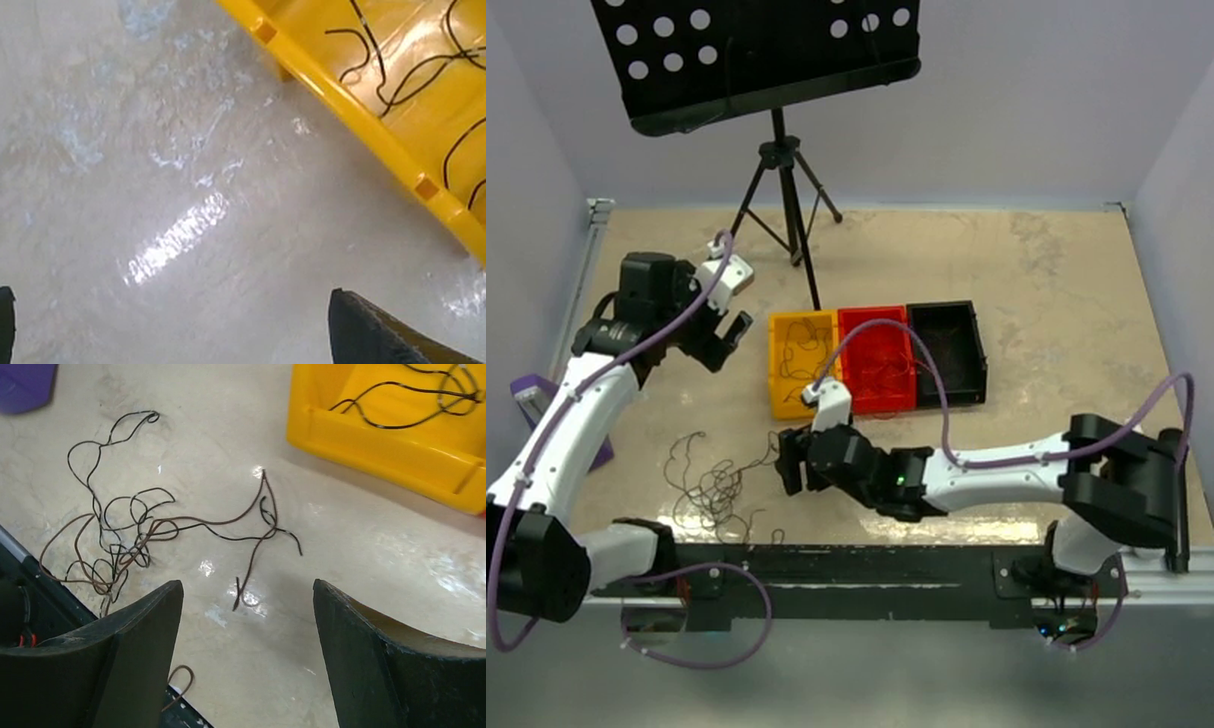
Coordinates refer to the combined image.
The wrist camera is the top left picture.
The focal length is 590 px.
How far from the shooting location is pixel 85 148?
330 millimetres

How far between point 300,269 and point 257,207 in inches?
1.58

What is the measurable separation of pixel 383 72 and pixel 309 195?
0.240ft

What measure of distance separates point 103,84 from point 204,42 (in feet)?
0.202

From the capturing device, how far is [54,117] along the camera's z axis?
13.11 inches

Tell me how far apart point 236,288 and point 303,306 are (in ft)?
0.123

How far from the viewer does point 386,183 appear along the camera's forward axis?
0.308 meters

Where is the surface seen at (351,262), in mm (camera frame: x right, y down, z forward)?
(56, 43, 310)

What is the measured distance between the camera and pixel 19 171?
0.335 metres

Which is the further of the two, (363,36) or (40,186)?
(40,186)

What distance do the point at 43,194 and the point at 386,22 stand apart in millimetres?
211

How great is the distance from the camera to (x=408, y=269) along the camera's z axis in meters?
0.306

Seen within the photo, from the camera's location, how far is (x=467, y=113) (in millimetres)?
301

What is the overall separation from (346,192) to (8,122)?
0.198 m

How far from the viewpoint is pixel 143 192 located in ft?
1.067

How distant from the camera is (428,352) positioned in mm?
102

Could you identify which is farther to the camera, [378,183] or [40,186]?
[40,186]

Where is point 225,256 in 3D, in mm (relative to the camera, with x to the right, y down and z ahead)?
(-10, 41, 319)

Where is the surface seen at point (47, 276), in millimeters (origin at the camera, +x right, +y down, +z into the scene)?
(-114, 55, 332)

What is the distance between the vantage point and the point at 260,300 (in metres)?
0.316
